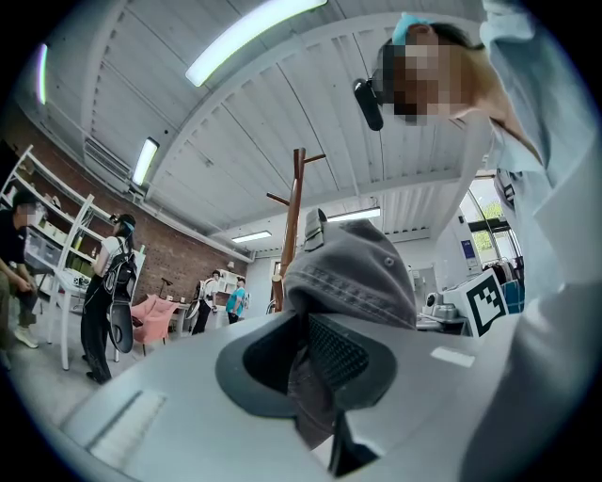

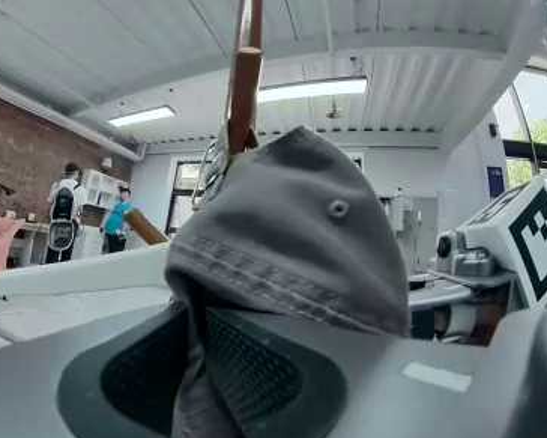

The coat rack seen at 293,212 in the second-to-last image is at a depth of 0.38 m.
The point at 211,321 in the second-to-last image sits 3.17 m from the camera.
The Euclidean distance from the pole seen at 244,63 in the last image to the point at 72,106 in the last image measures 4.43 m.
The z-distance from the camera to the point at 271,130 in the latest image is 3.66 m.
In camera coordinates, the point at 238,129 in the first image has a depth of 1.39 m.
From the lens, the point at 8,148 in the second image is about 1.72 m away.
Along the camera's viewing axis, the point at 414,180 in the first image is 1.71 m out.
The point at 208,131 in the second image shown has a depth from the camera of 3.67 m.
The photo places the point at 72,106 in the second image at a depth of 2.51 m.
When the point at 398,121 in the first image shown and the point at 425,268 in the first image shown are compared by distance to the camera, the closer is the point at 398,121 in the first image shown.
